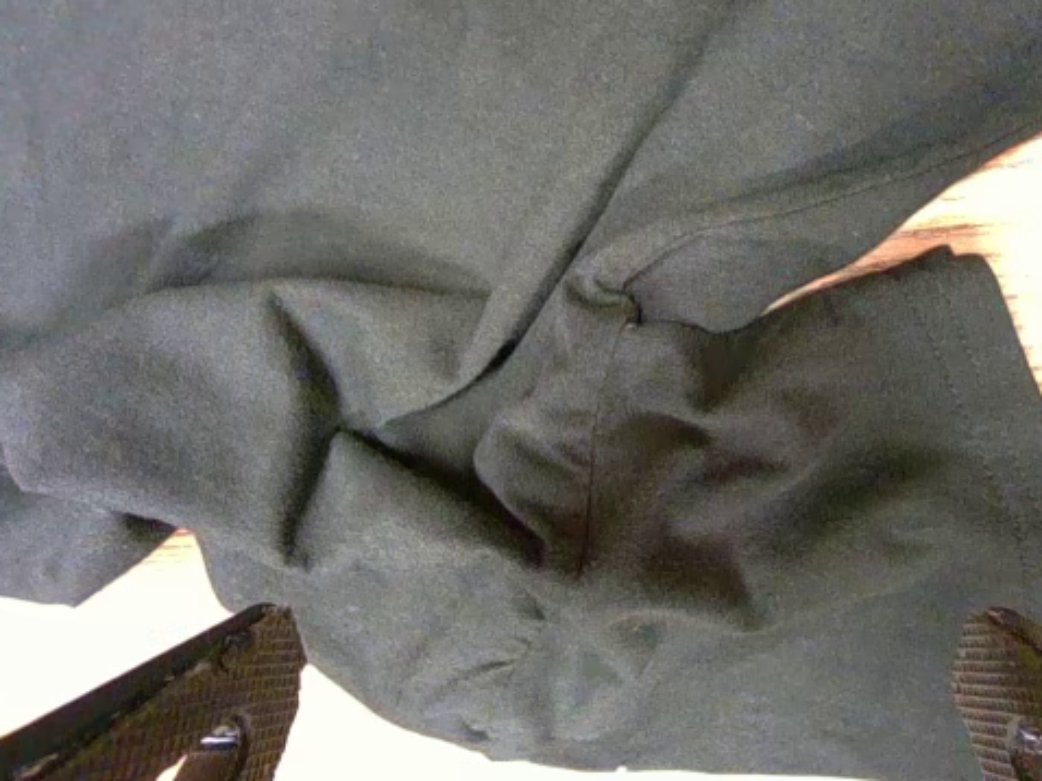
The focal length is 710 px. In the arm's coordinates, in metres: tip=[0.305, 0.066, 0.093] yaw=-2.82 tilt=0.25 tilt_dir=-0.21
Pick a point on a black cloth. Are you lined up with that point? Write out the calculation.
Black cloth: pixel (376, 245)
Going straight down, the gripper lands at: (713, 406)
Error right in the image ≈ -0.097 m
Error up in the image ≈ 0.040 m
Image right, in the arm's axes = (cos(yaw), sin(yaw)) = (cos(-2.82), sin(-2.82)) = (-0.949, -0.316)
Image up, in the arm's axes = (-sin(yaw), cos(yaw)) = (0.316, -0.949)
Move = error right × image right + error up × image up = -0.097 × (-0.949, -0.316) + 0.040 × (0.316, -0.949) = (0.105, -0.007) m
Goal = tip + move = (0.305, 0.066) + (0.105, -0.007) = (0.410, 0.059) m
Distance to move = √(0.105² + (-0.007)²) = 0.105 m
Lined up (within 0.02 m)? 0.105 ≥ 0.02, so no
